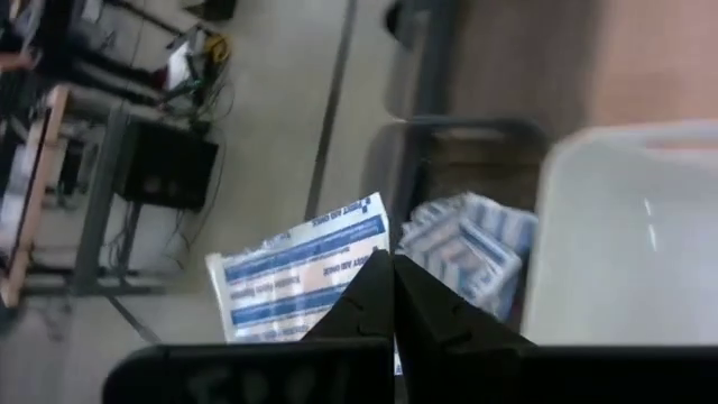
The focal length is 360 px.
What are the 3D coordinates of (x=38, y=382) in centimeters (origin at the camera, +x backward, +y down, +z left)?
(-356.2, 174.7, 319.9)

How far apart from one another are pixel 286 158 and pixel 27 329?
358.9cm

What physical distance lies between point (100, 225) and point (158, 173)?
0.612 meters

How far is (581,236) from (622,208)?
1.32 inches

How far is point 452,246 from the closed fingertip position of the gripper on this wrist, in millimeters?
188

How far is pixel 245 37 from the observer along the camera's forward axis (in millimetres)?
2539

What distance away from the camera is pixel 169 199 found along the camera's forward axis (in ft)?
7.727

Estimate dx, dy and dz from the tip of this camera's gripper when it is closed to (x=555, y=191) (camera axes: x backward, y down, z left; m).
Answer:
(-0.085, -0.027, -0.094)

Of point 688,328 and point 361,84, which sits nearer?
point 688,328

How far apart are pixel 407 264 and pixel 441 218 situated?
0.212 meters

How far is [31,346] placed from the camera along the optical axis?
3.555 meters

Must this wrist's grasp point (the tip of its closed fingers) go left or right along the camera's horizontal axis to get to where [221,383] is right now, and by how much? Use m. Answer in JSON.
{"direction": "left", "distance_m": 0.024}

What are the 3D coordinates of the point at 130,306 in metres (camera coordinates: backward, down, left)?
(-2.935, 0.828, 1.888)

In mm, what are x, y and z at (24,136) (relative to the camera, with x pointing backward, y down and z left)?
(-2406, -462, 2262)

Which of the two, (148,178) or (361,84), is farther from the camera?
(148,178)

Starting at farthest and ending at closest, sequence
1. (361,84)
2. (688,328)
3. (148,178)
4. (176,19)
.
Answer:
(176,19) → (148,178) → (361,84) → (688,328)

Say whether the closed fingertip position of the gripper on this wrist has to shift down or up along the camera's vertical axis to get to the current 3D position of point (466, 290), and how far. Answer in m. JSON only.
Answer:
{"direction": "down", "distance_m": 0.046}

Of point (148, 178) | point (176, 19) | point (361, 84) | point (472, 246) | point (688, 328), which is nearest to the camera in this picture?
point (688, 328)

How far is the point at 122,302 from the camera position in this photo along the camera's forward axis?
310.5cm

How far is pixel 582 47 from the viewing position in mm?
275

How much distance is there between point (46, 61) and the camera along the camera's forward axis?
246.9 cm

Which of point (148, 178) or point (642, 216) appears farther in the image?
point (148, 178)

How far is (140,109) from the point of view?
289.0cm

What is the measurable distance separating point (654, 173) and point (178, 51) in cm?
320.8

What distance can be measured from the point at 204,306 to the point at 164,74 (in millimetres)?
1904

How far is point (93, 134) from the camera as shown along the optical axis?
283.9 cm

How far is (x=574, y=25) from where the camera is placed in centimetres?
28.1
